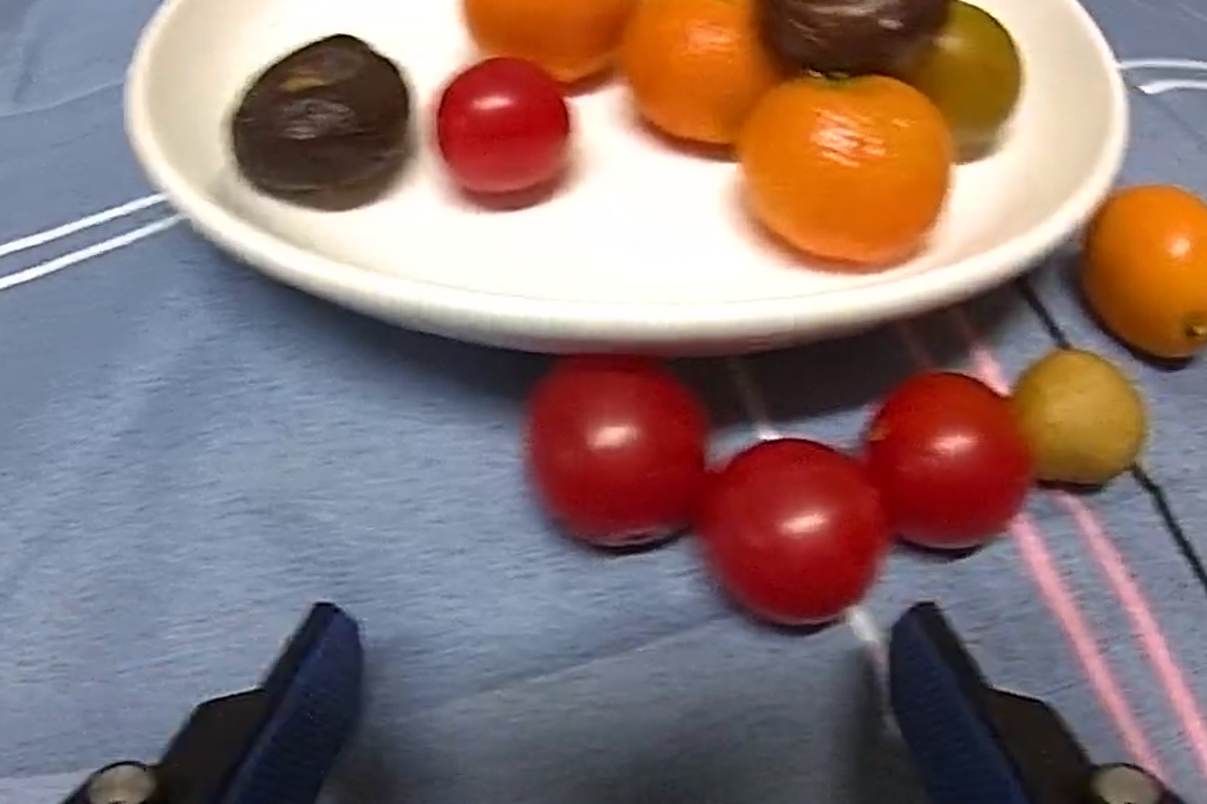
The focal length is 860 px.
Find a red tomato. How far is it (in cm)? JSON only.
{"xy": [791, 523], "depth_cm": 12.2}
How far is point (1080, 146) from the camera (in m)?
0.168
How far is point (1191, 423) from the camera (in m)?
0.157
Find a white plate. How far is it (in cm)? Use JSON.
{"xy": [645, 252], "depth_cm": 17.4}
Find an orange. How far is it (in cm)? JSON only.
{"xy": [845, 165], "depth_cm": 15.0}
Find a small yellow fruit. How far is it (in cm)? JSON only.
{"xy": [1077, 409], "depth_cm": 13.8}
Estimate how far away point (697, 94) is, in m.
0.176
